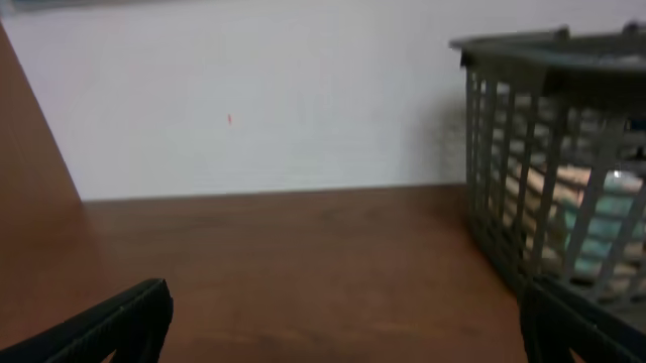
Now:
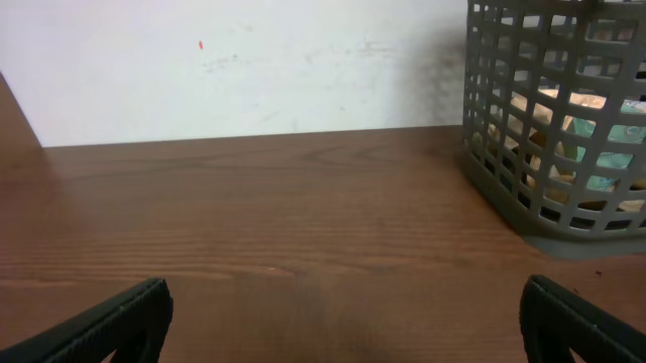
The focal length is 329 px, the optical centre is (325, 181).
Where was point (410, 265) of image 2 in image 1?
[418, 332]
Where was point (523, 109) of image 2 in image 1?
[516, 192]
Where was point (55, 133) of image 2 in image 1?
[94, 188]
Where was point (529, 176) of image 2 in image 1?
[525, 254]
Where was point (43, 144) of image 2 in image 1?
[83, 198]
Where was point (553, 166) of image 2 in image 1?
[544, 247]
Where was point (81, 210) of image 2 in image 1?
[117, 266]
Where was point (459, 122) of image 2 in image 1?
[464, 180]
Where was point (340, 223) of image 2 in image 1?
[353, 286]
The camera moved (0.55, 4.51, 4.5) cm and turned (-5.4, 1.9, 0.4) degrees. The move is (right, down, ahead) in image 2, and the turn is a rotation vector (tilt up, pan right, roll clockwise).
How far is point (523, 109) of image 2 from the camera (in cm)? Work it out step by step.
Same point in image 1: (516, 192)
Lens distortion: small
Corrected for the turn = (516, 192) rotated by (5.4, -1.9, -0.4) degrees = (502, 160)
Shift in y = 160 - 109 = 51 px
Pixels from centre = 160 - 181 = -21 px
Depth = (focal length * move down - pixels from centre * move ahead) / shift = (329 * 4.51 - (-21) * 4.5) / 51 = (1483.79 - (-94.5)) / 51 = 1578.29 / 51 = 30.9 cm
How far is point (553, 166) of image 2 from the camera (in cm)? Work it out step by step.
Same point in image 1: (544, 247)
Lens distortion: small
Corrected for the turn = (544, 247) rotated by (5.4, -1.9, -0.4) degrees = (526, 213)
Shift in y = 213 - 166 = 47 px
Pixels from centre = 213 - 181 = 32 px
Depth = (focal length * move down - pixels from centre * move ahead) / shift = (329 * 4.51 - 32 * 4.5) / 47 = (1483.79 - 144) / 47 = 1339.79 / 47 = 28.5 cm
